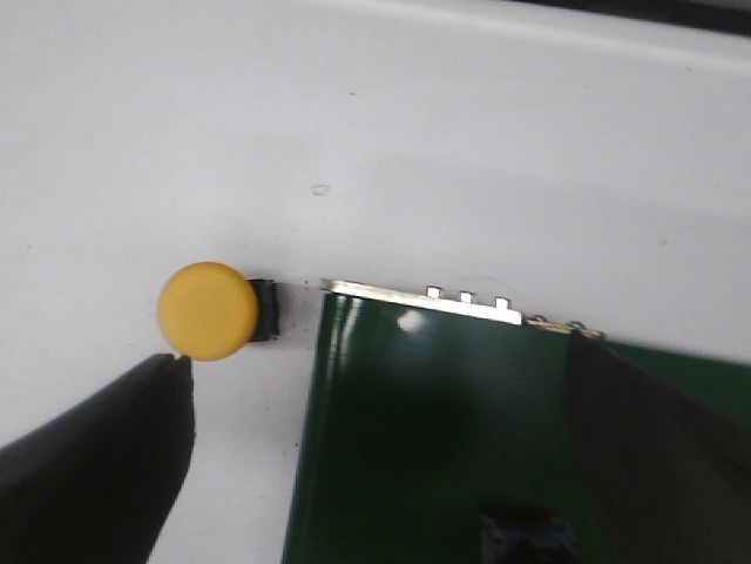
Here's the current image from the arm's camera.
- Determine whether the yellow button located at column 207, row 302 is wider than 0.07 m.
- no
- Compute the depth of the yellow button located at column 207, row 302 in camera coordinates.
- 22.3 cm
